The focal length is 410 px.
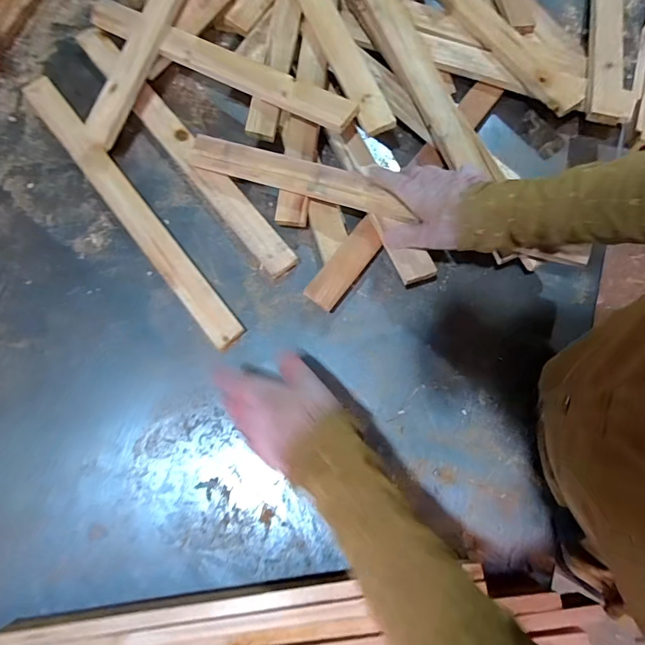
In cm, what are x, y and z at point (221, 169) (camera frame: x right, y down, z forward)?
(-13.4, -20.3, 54.3)

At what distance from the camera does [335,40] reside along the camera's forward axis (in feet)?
1.823

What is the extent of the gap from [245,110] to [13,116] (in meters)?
0.334

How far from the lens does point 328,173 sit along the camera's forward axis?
1.684 ft

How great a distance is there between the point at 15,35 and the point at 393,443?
0.832 metres

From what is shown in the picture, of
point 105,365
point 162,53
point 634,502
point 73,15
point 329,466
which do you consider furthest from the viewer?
point 73,15

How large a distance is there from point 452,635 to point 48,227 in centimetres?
62.8

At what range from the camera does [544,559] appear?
45.4 cm

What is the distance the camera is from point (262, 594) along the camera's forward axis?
1.333 ft

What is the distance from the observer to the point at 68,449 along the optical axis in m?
0.474

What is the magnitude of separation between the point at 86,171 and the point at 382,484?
54.5 centimetres

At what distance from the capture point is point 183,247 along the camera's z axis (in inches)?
21.19

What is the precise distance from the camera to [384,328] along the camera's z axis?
0.519 metres

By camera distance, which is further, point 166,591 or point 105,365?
point 105,365

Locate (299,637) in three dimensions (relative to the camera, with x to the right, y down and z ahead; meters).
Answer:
(-0.023, 0.306, 0.398)

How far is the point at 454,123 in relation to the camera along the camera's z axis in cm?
52.2

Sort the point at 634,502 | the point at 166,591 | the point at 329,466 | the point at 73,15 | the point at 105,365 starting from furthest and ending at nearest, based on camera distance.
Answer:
the point at 73,15 > the point at 105,365 > the point at 166,591 > the point at 329,466 > the point at 634,502

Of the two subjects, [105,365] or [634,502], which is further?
[105,365]

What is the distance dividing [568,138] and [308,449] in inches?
22.72

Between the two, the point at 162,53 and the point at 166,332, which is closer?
the point at 166,332

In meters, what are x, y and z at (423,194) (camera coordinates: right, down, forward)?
(0.114, -0.144, 0.460)

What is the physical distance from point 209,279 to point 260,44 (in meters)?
0.352

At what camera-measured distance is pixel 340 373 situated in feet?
1.640
